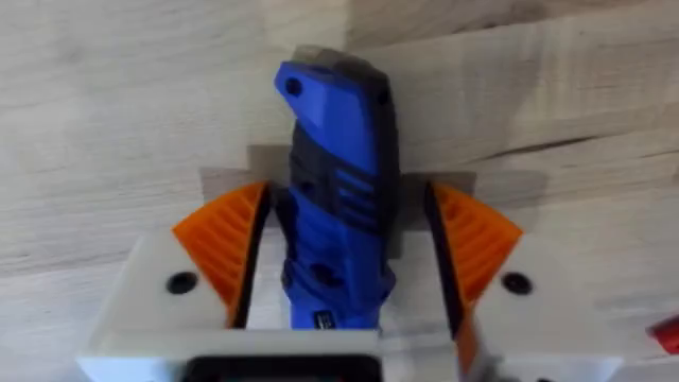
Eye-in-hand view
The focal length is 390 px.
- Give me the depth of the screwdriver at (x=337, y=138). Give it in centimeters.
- The screwdriver at (x=337, y=138) has a depth from the camera of 14.8 centimeters.
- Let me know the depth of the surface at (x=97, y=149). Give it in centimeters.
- The surface at (x=97, y=149) lies at roughly 18.7 centimeters from the camera.
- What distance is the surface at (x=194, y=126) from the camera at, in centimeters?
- The camera is separated from the surface at (x=194, y=126) by 18.3 centimeters.
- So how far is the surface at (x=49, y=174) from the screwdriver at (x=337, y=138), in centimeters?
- The direct distance between the surface at (x=49, y=174) and the screwdriver at (x=337, y=138) works out to 15.2 centimeters.
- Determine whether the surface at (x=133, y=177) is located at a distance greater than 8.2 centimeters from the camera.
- Yes
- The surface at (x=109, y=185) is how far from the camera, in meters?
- The z-distance from the camera to the surface at (x=109, y=185) is 0.196 meters.
